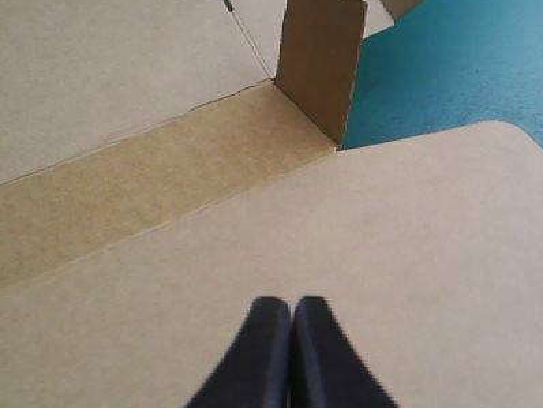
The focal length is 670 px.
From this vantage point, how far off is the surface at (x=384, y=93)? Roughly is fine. 51 centimeters
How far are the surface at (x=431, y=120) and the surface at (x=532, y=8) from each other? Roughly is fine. 22 centimeters
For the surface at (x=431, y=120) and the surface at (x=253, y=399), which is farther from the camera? the surface at (x=431, y=120)
